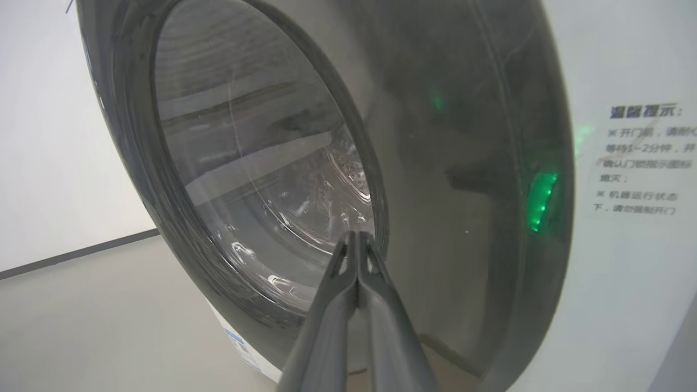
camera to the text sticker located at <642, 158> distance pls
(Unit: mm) 93
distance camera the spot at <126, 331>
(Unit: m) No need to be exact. 0.73
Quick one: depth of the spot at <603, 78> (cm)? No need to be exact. 9
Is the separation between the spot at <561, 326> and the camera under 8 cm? Nope.
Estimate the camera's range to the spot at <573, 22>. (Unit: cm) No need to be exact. 9
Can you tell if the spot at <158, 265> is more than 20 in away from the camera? Yep.
